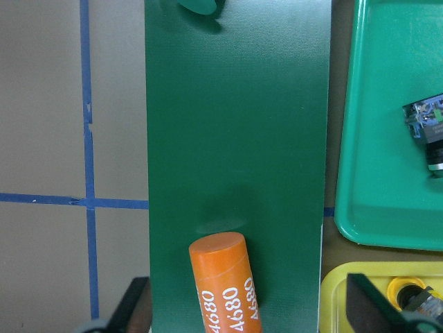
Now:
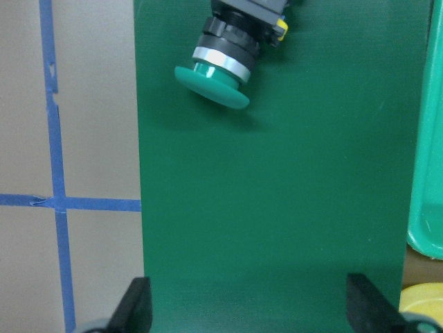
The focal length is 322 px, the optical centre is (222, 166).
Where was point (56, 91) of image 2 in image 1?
[91, 122]
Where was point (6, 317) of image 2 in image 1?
[46, 290]
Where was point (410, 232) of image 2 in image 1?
[340, 223]
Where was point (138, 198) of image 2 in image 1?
[147, 200]
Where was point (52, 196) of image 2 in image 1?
[85, 197]
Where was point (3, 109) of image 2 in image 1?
[53, 134]
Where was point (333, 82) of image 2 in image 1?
[271, 119]
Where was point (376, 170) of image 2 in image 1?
[301, 176]
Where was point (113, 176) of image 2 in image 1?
[129, 183]
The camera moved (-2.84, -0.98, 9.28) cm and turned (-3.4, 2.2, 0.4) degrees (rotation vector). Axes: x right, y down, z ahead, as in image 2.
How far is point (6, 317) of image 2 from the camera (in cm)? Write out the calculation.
In image 1: (46, 290)
Lens distortion: small
Corrected for the turn = (46, 290) rotated by (3.4, -2.2, -0.4) degrees = (34, 272)
Shift in y = 272 - 317 = -45 px
Pixels from centre = 272 - 166 = 106 px
Depth = (focal length * move down - pixels from centre * move ahead) / shift = (322 * (-0.98) - 106 * 9.28) / (-45) = (-315.56 - 983.68) / (-45) = -1299.24 / (-45) = 28.9 cm
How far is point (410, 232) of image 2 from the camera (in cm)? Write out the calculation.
In image 1: (340, 223)
Lens distortion: small
Corrected for the turn = (340, 223) rotated by (3.4, -2.2, -0.4) degrees = (326, 202)
Shift in x = 326 - 410 = -84 px
Pixels from centre = 326 - 222 = 104 px
Depth = (focal length * move right - pixels from centre * move ahead) / shift = (322 * (-2.84) - 104 * 9.28) / (-84) = (-914.48 - 965.12) / (-84) = -1879.6 / (-84) = 22.4 cm
